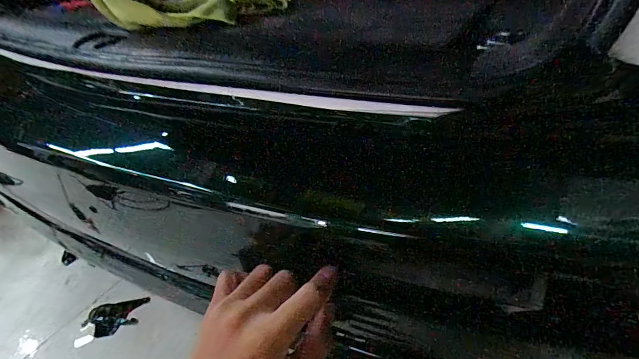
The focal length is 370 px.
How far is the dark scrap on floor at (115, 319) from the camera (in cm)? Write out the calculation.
Edge pixels: (81, 326), (150, 298)
Real size ≈ 18.4 cm
Size in the image = √((150 - 81)² + (326 - 298)²) = 74 px
Distance = focal length · real size / size in the image = 370 · 18.4 / 74 = 92.0 cm
